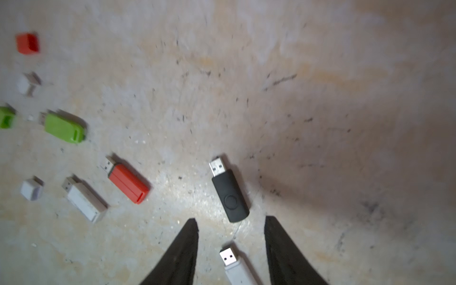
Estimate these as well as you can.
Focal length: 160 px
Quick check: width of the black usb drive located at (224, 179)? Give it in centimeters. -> 1.8 cm, roughly.
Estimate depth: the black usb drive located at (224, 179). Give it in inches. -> The camera is 5.3 in from the black usb drive located at (224, 179).
